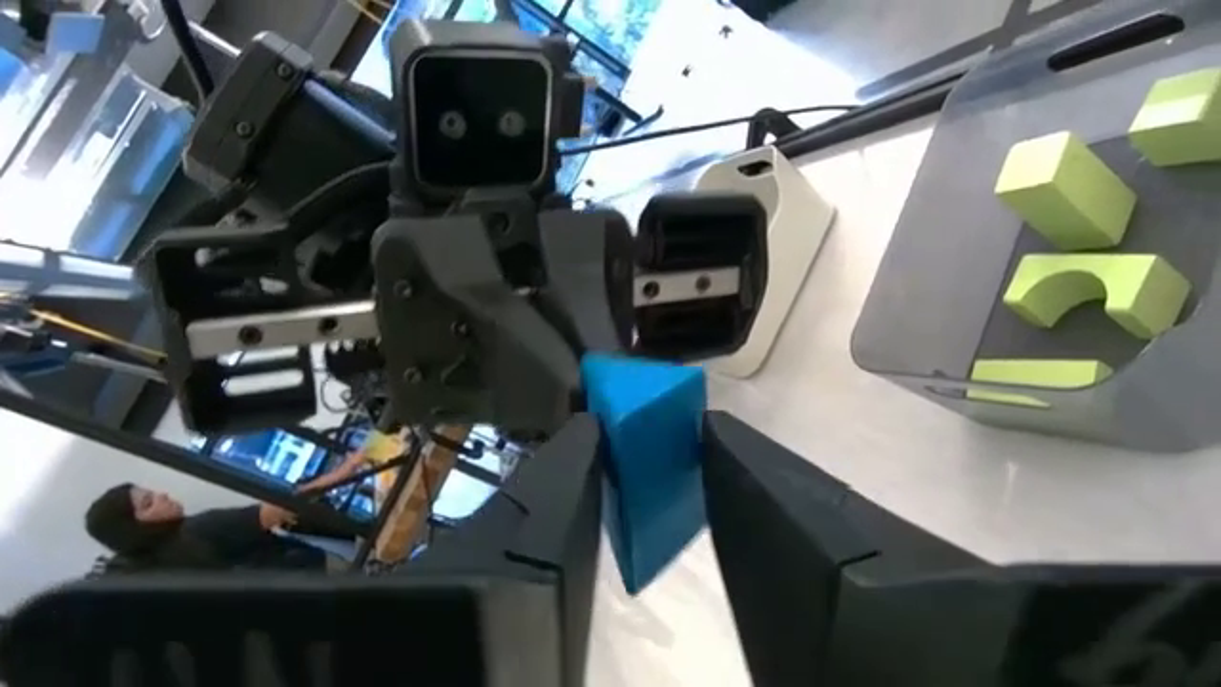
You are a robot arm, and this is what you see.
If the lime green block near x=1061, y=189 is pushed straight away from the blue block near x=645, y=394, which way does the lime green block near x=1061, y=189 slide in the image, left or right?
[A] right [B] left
A
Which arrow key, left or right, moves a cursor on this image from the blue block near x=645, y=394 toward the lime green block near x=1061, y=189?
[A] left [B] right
B
